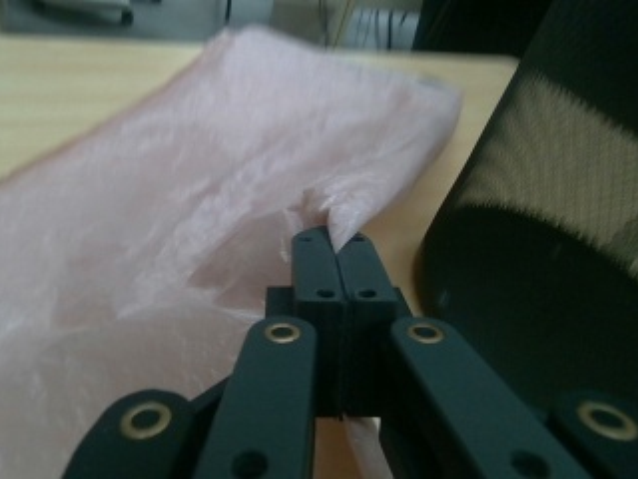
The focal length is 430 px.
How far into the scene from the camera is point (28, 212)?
0.23 metres

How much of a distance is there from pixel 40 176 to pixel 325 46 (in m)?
1.68

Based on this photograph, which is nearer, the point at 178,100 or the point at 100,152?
the point at 100,152

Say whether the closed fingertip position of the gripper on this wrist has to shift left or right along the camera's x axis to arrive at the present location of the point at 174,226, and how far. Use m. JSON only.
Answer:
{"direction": "left", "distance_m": 0.084}

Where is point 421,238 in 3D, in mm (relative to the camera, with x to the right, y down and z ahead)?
(72, -1, 315)

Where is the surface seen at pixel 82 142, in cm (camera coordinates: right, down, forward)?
(-15.9, -6.5, 27.6)

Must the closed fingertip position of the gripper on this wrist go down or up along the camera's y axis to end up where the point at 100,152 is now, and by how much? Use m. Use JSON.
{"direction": "up", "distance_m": 0.064}

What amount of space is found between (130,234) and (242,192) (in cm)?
7.3

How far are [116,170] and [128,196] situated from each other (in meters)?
0.03

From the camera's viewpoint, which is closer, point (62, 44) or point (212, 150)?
point (212, 150)

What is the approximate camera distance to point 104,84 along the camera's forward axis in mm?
342

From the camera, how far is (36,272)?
205 mm

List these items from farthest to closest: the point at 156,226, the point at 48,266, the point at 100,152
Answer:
the point at 100,152, the point at 156,226, the point at 48,266

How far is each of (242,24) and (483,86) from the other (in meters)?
1.85

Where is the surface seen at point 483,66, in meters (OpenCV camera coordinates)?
(0.235, -0.249, 0.641)

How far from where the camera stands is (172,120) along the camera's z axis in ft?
1.02

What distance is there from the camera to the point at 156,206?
0.25 meters

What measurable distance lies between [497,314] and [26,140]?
1.014 feet

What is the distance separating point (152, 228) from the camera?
23.8 centimetres

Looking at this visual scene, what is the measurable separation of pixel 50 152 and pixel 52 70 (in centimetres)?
11.9

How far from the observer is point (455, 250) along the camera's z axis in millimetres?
265

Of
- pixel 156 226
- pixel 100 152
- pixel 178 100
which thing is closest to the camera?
pixel 156 226

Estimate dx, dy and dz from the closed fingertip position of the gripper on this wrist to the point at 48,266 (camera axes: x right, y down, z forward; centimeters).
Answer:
(-13.8, 0.7, 9.5)

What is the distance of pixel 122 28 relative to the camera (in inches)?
68.51

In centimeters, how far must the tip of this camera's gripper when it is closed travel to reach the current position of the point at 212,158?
20.4

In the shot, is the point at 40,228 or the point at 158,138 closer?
the point at 40,228

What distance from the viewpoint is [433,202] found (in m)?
0.35
